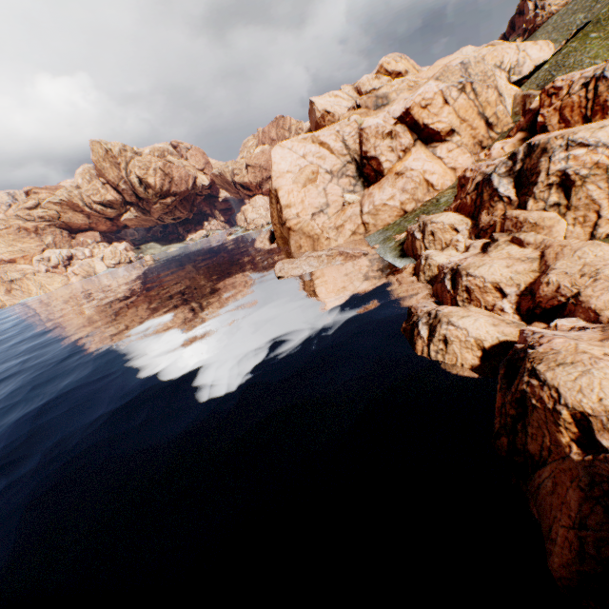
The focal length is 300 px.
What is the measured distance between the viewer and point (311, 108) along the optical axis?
7044 cm

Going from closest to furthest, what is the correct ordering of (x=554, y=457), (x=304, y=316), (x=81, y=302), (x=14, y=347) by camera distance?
(x=554, y=457), (x=304, y=316), (x=14, y=347), (x=81, y=302)

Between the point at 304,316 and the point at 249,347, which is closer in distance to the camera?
the point at 249,347

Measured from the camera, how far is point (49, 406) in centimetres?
2580

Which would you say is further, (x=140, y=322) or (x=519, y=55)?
(x=519, y=55)

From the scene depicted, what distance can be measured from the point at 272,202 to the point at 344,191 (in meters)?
14.5

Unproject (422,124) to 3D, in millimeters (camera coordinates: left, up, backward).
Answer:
(-20487, 31182, -52656)

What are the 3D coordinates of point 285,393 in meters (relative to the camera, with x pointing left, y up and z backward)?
(1.14, -5.45, -18.66)

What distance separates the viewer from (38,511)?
605 inches

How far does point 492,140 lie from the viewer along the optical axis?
2162 inches

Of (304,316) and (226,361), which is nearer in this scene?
(226,361)

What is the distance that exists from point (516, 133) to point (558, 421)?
57338mm

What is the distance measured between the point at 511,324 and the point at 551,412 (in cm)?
925

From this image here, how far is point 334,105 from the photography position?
233 ft

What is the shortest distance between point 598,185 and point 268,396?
25556mm

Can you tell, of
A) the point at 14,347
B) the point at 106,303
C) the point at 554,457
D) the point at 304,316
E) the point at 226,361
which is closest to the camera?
the point at 554,457

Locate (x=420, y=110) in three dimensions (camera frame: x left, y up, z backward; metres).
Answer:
(-19.77, 33.11, -52.06)

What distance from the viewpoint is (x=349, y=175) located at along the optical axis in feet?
199

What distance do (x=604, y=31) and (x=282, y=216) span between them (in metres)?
67.1

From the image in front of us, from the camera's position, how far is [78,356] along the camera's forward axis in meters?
35.8

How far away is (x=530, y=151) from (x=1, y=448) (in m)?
45.8

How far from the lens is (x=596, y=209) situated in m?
20.3

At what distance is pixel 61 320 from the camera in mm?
57875
